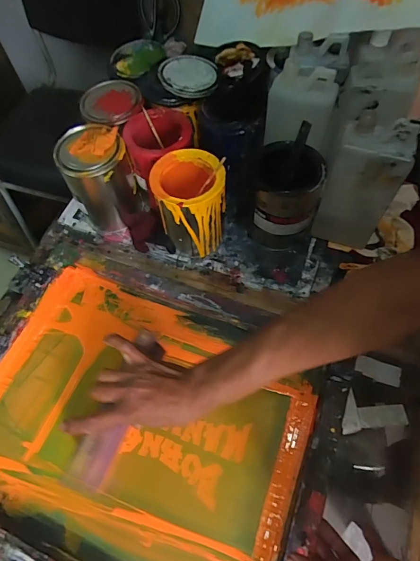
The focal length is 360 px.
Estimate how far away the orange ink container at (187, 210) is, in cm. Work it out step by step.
Edges: (190, 148), (190, 256)
Physical size ≈ 17.8 cm
Apparent size = 256 - 148 = 108 px
Depth = focal length × physical size / apparent size = 360 × 17.8 / 108 = 59.3 cm
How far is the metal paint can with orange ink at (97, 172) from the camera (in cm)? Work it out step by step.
Edges: (69, 129), (124, 228)
Physical size ≈ 19.6 cm
Apparent size = √((124 - 69)² + (228 - 129)²) = 113 px
Depth = focal length × physical size / apparent size = 360 × 19.6 / 113 = 62.4 cm
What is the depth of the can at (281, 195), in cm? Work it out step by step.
Edges: (291, 141), (277, 249)
Physical size ≈ 17.9 cm
Apparent size = √((291 - 277)² + (249 - 141)²) = 109 px
Depth = focal length × physical size / apparent size = 360 × 17.9 / 109 = 59.1 cm
